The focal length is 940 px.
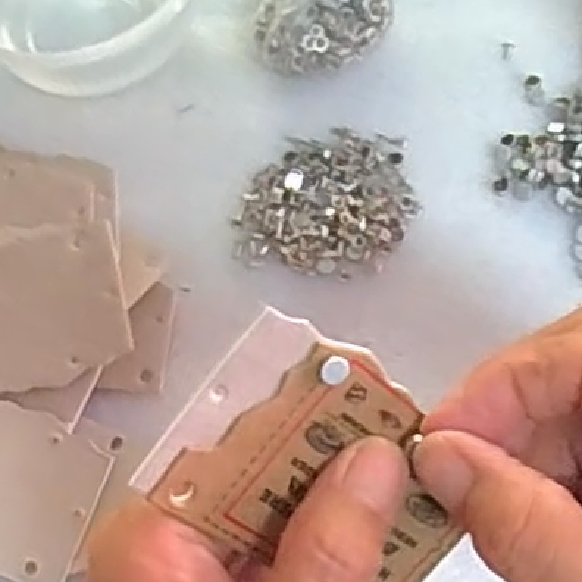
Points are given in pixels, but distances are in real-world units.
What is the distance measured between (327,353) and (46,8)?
291mm

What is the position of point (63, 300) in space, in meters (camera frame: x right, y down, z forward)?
(-0.083, 0.004, 0.342)

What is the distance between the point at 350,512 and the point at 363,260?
0.165m

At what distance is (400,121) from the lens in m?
0.391

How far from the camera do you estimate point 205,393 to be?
207 millimetres

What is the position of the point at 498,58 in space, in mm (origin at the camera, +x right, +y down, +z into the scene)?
(87, -97, 399)

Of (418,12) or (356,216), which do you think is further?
(418,12)

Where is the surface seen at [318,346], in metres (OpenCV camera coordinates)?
(0.006, 0.013, 0.213)

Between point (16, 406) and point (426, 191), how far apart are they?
17.6 cm

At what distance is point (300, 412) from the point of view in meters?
0.217

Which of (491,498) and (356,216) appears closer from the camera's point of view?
(491,498)

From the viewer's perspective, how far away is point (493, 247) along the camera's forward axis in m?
0.362

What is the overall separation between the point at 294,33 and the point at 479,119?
0.083m

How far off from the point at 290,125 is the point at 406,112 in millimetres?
49

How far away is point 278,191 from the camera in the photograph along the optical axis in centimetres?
37.8

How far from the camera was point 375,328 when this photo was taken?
1.160ft

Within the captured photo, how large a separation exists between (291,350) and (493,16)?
0.251m

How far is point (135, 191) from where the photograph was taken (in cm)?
38.9

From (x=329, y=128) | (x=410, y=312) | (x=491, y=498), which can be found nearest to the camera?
(x=491, y=498)

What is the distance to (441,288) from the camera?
0.358m

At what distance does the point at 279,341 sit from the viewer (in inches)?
8.26

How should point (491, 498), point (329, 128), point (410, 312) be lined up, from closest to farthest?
point (491, 498), point (410, 312), point (329, 128)

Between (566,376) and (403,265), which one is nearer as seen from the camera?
(566,376)
